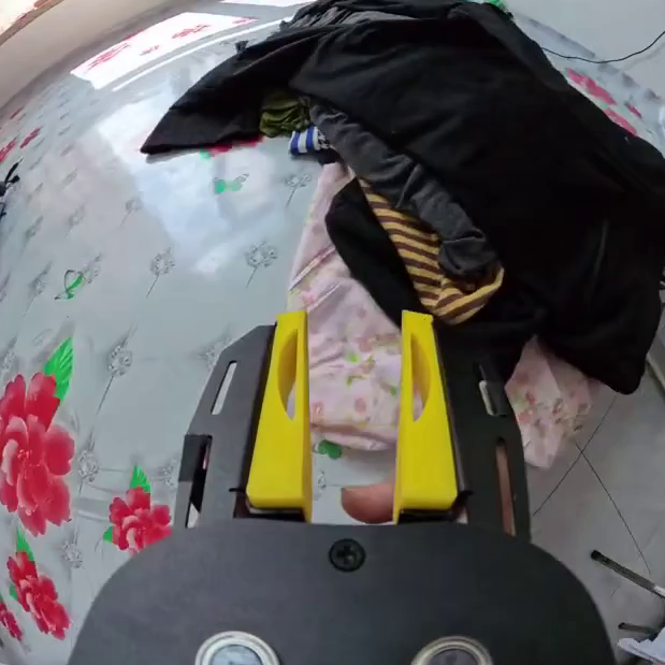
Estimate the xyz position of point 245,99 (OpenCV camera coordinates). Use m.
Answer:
(-0.136, -0.361, 0.374)

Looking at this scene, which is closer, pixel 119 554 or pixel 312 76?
pixel 119 554

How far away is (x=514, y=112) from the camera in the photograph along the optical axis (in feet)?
0.617

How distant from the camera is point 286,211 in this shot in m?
0.326

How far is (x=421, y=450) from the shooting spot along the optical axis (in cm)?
6.9

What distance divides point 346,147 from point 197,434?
300 mm

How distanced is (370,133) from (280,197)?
12.9 centimetres

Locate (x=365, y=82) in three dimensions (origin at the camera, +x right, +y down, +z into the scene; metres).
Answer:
(0.036, -0.266, 0.254)

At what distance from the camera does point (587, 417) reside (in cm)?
25.3

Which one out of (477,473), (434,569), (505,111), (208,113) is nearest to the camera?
(434,569)

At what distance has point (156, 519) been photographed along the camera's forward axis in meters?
0.220

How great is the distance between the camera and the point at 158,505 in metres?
0.224

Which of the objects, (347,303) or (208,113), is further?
(208,113)

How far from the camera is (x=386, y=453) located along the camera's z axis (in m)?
0.239

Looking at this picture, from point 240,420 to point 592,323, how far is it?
11.42 inches

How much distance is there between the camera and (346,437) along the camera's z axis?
0.736 ft

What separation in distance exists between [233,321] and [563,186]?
320mm

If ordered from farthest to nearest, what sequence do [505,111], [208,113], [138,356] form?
[208,113], [138,356], [505,111]

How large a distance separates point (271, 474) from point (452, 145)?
0.267 meters

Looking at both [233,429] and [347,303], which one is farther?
[347,303]

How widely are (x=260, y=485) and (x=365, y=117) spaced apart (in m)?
0.315

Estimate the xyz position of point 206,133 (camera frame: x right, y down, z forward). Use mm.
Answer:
(-191, -298, 373)

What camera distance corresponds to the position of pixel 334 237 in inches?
11.19
